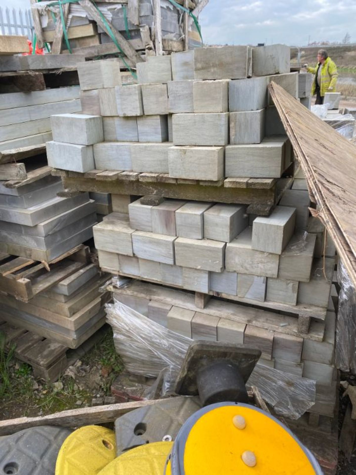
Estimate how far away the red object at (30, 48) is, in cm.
612.9
